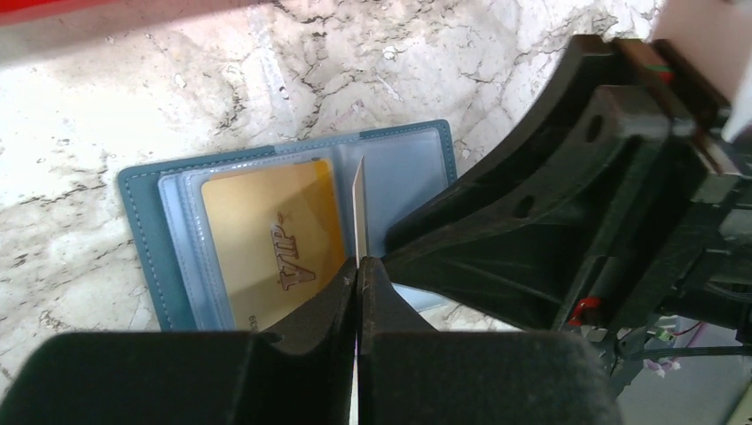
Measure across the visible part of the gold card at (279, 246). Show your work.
Real size ≈ 5.4 cm
Edges: (218, 257), (342, 235)
Apparent size = sqrt((342 - 218)^2 + (257 - 235)^2) = 126 px
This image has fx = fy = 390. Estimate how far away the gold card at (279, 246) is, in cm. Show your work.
Depth = focal length * real size / apparent size = 390 * 5.4 / 126 = 16.7 cm
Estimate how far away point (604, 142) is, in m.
0.10
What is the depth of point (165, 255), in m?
0.14
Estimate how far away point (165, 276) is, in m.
0.14
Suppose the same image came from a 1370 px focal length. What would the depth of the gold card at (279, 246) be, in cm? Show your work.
Depth = focal length * real size / apparent size = 1370 * 5.4 / 126 = 58.7 cm
